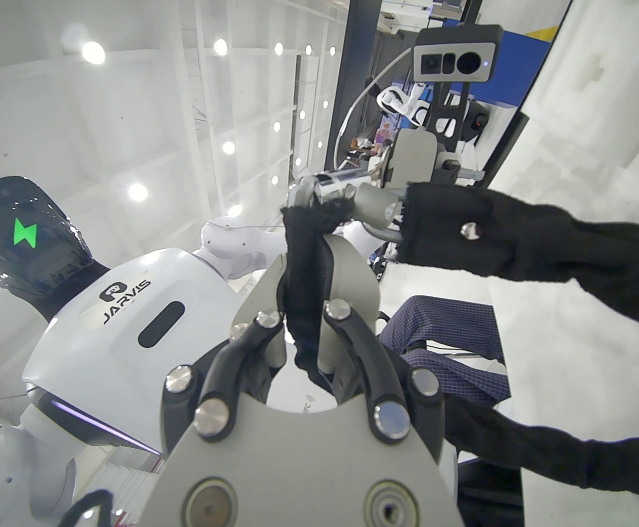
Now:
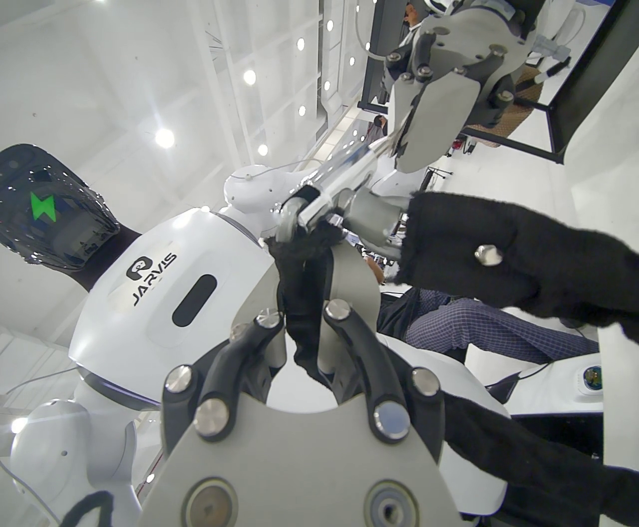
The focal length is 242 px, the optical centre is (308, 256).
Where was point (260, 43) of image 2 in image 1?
[241, 121]
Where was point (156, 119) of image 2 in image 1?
[132, 173]
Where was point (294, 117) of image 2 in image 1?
[267, 185]
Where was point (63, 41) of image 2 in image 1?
[53, 93]
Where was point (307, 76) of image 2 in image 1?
[281, 152]
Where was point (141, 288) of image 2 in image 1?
[112, 308]
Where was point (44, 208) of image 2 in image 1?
[25, 235]
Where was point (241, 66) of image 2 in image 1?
[222, 138]
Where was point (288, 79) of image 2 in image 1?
[264, 153]
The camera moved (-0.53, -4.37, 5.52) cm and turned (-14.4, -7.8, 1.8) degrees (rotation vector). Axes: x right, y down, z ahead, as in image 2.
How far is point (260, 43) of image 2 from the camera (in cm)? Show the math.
In image 1: (241, 121)
Lens distortion: too large to triangulate
Estimated depth ≈ 414.0 cm
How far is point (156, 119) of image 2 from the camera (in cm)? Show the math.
In image 1: (132, 173)
Lens distortion: small
Corrected for the turn = (132, 173) rotated by (14.4, 7.8, -1.8) degrees = (158, 114)
Shift in y = 114 − 119 = -5 px, too small to triangulate
Estimated depth ≈ 331.5 cm
